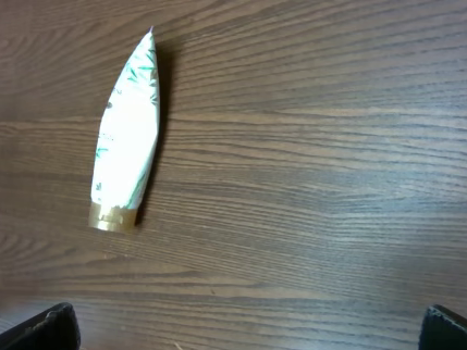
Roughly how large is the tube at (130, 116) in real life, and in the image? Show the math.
True size ~ 20.1 cm
Opposite edges: (113, 230), (142, 38)
Size in pixels = sqrt((142 - 113)**2 + (230 - 38)**2) = 194 px
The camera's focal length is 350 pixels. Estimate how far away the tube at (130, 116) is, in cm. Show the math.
Distance = focal length * true size / size in pixels = 350 * 20.1 / 194 = 36.3 cm
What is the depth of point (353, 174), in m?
0.30
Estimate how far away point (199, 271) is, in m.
0.36
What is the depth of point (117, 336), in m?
0.41
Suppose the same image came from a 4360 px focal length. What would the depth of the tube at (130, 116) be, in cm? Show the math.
Distance = focal length * true size / size in pixels = 4360 * 20.1 / 194 = 451.7 cm
